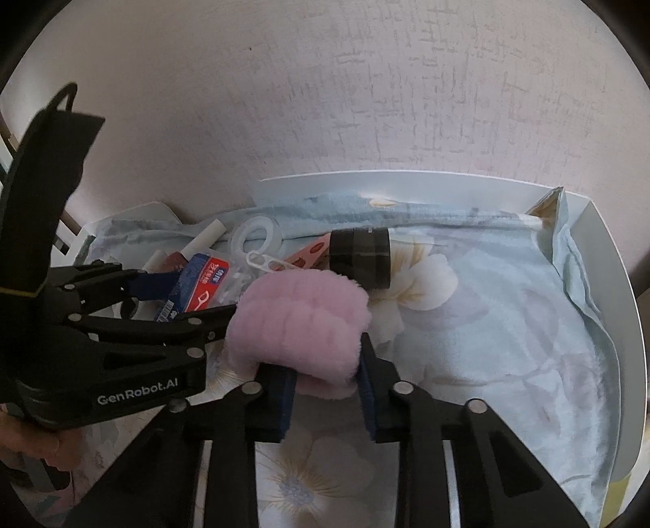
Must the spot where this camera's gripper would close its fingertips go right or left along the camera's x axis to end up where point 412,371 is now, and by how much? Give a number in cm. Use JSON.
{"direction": "right", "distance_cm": 4.3}

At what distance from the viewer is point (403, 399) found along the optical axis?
6.7 cm

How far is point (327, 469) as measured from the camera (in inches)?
3.78

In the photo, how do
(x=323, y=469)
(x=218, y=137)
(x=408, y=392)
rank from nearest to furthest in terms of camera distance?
1. (x=408, y=392)
2. (x=323, y=469)
3. (x=218, y=137)

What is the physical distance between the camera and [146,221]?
25.0 cm

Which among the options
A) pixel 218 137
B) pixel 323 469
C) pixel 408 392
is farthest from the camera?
pixel 218 137

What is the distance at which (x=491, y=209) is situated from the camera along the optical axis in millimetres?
146

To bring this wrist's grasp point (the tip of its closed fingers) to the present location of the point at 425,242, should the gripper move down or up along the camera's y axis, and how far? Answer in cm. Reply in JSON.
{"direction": "up", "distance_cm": 5.6}

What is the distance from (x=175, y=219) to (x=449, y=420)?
292 millimetres

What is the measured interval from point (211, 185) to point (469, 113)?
0.677ft

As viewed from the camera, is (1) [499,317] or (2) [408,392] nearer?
(2) [408,392]

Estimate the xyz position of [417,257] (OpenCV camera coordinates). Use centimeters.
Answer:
(5.8, -1.0, 14.8)

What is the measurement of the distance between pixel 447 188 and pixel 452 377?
0.393ft

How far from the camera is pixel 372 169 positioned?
0.512 feet

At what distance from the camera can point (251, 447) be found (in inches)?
2.17

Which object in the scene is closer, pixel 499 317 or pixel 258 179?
pixel 499 317

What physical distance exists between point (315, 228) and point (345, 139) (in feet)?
0.222

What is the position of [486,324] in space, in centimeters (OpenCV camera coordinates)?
(9.0, 2.9, 11.5)

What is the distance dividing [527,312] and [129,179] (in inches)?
14.56

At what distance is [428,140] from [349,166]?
57 millimetres

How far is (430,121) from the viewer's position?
11.7cm

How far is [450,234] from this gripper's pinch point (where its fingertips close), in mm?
105

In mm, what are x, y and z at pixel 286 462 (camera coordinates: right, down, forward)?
(-19, 98, 102)

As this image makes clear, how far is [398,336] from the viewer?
0.126 m

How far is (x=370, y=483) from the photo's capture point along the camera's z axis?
0.087 meters

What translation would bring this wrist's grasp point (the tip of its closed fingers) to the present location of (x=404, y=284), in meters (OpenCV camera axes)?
(0.046, -0.030, 0.012)

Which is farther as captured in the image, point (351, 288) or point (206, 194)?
point (206, 194)
